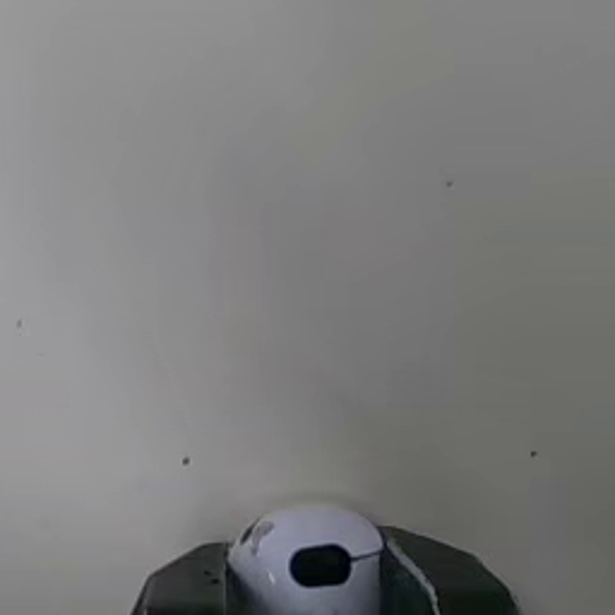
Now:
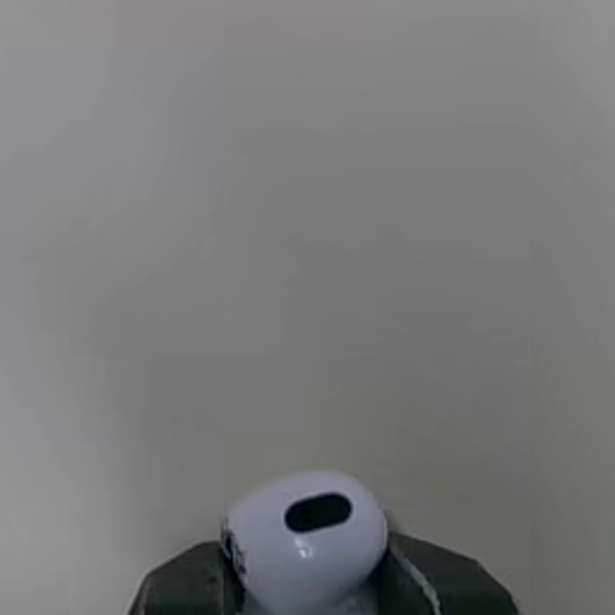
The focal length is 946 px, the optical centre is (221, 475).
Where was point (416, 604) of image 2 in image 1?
on the gripper
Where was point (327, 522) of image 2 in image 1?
moved
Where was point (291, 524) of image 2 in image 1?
moved
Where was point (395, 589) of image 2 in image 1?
on the gripper
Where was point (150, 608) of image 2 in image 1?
on the gripper
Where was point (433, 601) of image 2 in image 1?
on the gripper
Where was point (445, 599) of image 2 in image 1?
on the gripper
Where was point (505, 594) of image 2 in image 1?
on the gripper
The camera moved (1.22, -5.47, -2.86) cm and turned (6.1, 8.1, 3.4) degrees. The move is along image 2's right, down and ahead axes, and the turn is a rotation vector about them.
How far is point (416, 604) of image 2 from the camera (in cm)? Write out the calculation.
Same point in image 1: it moves with the camera, so can't triangulate
Depth by eye ≈ 8.0 cm
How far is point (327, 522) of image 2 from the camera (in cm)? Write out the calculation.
Same point in image 1: it moved, so can't triangulate
Depth by eye ≈ 9.2 cm
